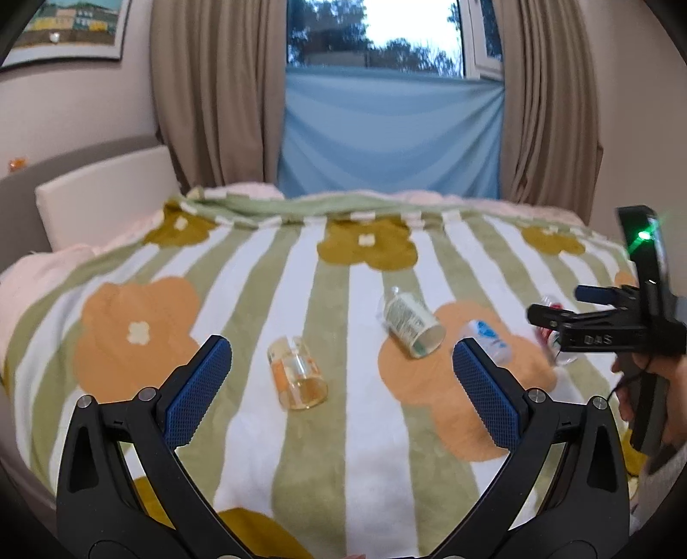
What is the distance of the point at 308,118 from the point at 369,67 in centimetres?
37.4

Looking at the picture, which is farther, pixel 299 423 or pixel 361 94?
pixel 361 94

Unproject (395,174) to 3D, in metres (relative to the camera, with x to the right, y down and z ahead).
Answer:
(0.245, -0.416, 1.150)

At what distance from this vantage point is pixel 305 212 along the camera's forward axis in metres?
0.760

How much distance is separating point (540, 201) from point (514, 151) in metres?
0.287

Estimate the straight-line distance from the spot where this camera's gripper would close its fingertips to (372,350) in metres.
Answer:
0.264

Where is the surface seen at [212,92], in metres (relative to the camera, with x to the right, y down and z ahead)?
(-0.510, -0.682, 0.788)

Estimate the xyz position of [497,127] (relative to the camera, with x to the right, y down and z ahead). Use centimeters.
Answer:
(74.4, -66.0, 97.9)

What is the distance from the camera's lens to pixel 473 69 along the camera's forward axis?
0.873m

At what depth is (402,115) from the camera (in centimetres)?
101.8

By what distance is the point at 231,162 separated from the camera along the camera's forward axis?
2.964ft

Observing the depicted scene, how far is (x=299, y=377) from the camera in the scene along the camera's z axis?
276mm

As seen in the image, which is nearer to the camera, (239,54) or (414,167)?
(239,54)

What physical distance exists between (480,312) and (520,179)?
0.895m

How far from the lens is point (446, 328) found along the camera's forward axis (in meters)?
0.405

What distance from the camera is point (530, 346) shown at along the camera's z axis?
1.108ft

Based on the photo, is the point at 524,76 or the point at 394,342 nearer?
the point at 394,342

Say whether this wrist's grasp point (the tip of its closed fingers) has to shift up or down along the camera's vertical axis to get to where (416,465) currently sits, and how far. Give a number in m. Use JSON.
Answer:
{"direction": "down", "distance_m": 0.175}

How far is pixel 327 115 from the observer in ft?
3.330

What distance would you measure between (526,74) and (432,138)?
58.2 centimetres

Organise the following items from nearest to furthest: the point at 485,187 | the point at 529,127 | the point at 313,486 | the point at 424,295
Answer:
the point at 313,486 < the point at 424,295 < the point at 529,127 < the point at 485,187

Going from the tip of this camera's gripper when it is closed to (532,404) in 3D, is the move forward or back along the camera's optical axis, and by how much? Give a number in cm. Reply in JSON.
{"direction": "back", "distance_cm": 7.4}

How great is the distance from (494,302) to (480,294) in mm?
35

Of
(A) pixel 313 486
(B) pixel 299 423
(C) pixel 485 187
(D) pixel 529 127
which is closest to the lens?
(A) pixel 313 486

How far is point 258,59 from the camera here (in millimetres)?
748

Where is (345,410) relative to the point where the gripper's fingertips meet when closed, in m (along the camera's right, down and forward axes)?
(0.004, 0.138, 0.154)

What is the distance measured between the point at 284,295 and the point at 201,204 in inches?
18.20
